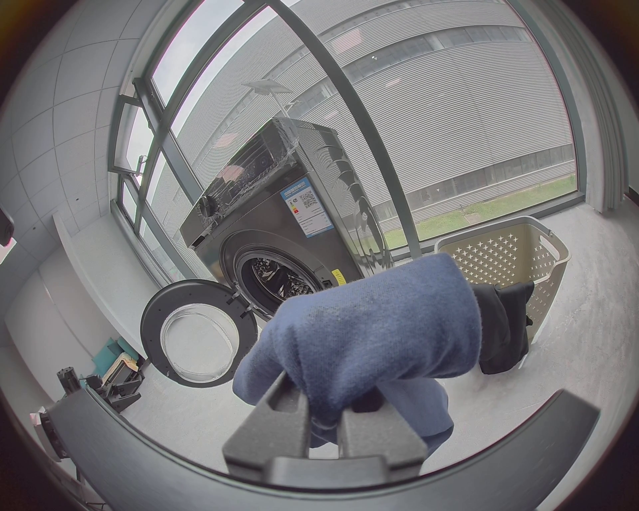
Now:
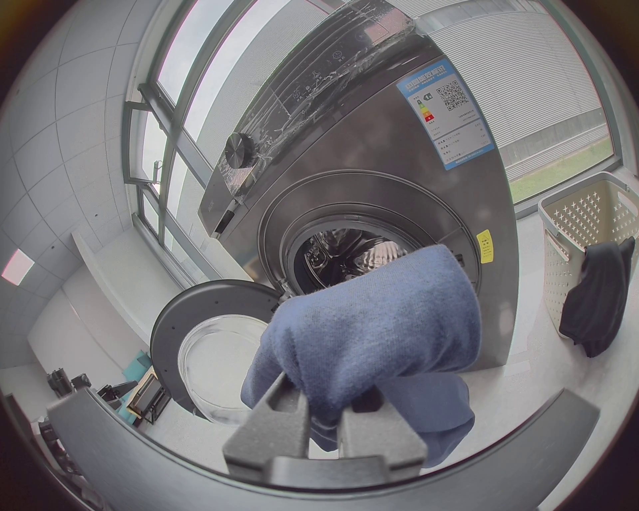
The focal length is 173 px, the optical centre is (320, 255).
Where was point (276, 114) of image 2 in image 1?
[226, 195]
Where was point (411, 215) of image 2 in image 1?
[297, 256]
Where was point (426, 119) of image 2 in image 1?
[295, 212]
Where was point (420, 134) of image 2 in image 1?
[293, 219]
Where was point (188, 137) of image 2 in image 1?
[172, 138]
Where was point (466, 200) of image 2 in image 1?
[322, 253]
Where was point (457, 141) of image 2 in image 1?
[311, 224]
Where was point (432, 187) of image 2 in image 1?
[303, 245]
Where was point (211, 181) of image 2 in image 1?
[191, 214]
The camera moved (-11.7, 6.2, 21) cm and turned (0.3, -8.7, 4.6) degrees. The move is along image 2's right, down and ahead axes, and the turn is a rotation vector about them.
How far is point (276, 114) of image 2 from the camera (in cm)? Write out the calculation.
In image 1: (226, 195)
Lens distortion: too large to triangulate
Depth ≈ 18.7 cm
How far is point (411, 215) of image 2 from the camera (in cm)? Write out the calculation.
In image 1: (297, 256)
Lens distortion: too large to triangulate
Depth ≈ 21.6 cm
